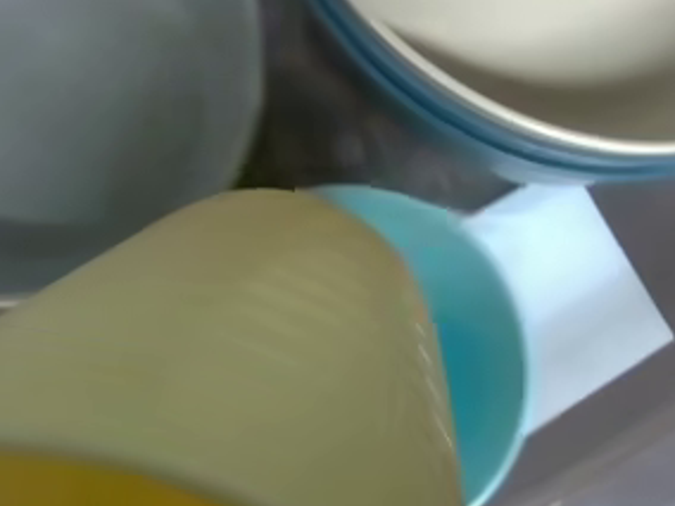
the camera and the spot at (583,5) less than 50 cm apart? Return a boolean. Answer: True
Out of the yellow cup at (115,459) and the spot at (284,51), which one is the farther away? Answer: The spot at (284,51) is the farther one.
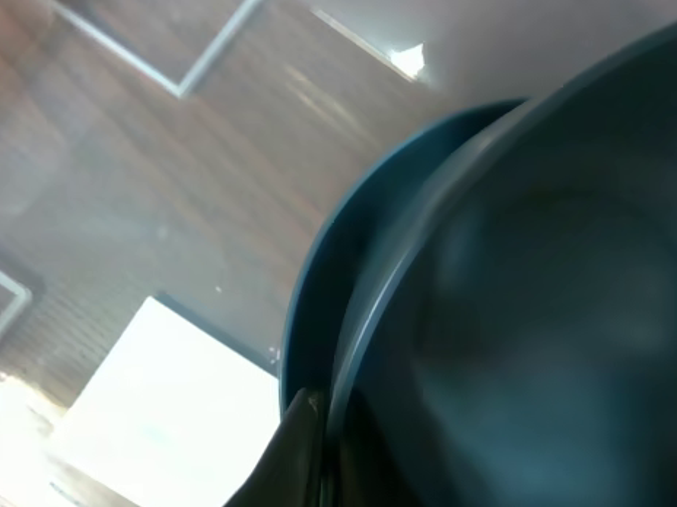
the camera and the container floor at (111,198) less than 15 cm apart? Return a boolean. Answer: False
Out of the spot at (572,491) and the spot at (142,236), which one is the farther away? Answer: The spot at (142,236) is the farther one.
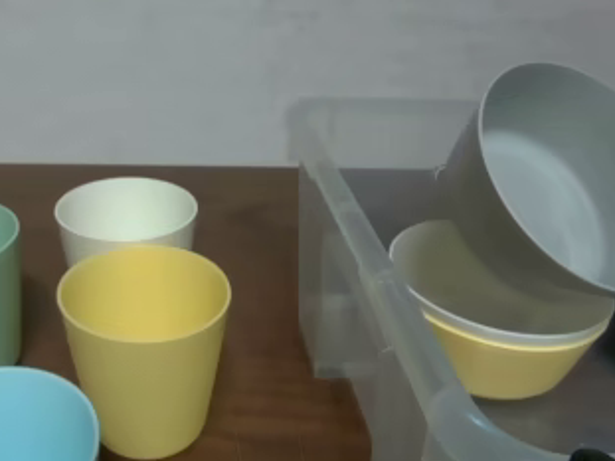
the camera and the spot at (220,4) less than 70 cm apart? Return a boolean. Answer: True
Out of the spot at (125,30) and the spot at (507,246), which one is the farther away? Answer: The spot at (125,30) is the farther one.
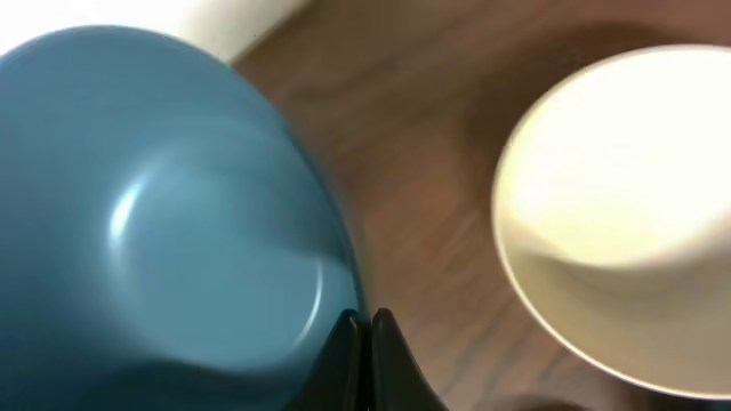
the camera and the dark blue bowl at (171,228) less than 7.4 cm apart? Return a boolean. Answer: False
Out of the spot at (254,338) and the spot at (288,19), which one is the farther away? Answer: The spot at (288,19) is the farther one.
